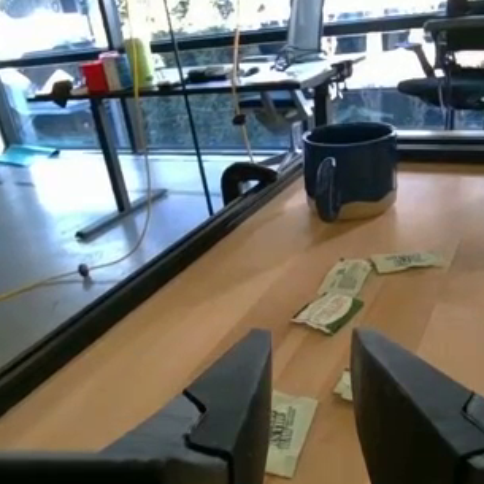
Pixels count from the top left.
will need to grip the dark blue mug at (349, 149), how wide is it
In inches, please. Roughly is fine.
around 4 inches

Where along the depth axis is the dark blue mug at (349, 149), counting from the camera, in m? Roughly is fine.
around 0.53 metres

